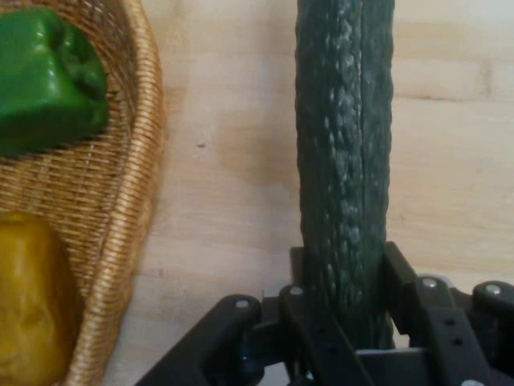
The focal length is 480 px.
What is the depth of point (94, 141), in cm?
30.4
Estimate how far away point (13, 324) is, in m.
0.232
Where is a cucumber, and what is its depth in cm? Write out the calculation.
Position in the image: (343, 35)
Endpoints: (300, 174), (388, 174)
Size in the image = 388 - 300 = 88 px
Actual size ≈ 3.0 cm
Depth = focal length * actual size / size in the image = 480 * 3.0 / 88 = 16.4 cm
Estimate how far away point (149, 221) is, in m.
0.288
